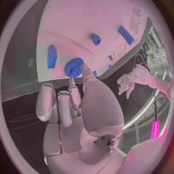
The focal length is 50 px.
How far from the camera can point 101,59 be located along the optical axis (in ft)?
0.587

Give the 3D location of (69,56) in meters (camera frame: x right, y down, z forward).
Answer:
(-0.037, -0.055, 0.100)

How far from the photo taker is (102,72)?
1.198 feet

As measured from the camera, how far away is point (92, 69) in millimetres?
220

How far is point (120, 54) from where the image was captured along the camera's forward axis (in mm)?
194

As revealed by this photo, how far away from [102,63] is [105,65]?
51 mm

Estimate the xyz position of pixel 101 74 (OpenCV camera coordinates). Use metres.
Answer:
(0.134, -0.083, 0.400)

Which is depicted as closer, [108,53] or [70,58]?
[70,58]

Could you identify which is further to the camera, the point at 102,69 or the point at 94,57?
the point at 102,69

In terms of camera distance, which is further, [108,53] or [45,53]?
[108,53]

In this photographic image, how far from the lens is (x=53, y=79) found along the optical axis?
130mm

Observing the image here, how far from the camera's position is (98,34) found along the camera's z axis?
6.9cm

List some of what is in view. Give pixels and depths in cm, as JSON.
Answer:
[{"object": "small blue block", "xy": [52, 56], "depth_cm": 5.2}]

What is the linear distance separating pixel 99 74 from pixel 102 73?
0.044 m

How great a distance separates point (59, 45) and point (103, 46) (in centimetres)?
10.5

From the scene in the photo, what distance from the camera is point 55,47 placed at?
2.54 inches

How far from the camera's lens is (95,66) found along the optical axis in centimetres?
20.8

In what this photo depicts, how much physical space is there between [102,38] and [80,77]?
0.177 meters
